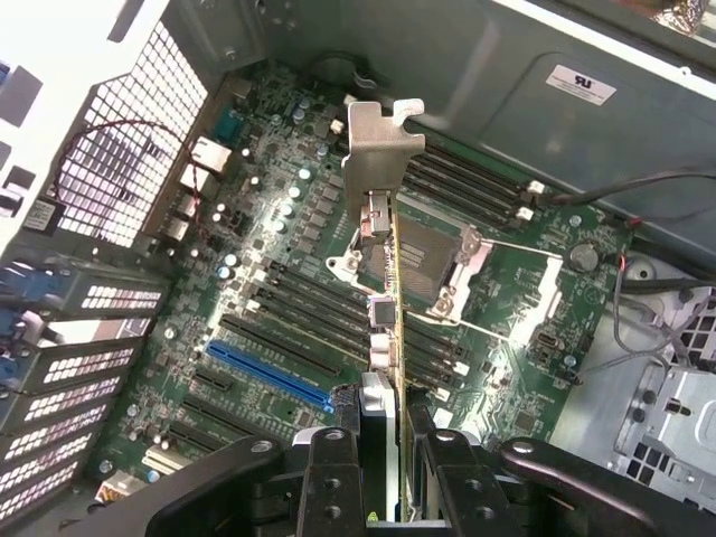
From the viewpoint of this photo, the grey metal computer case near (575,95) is nine inches away.
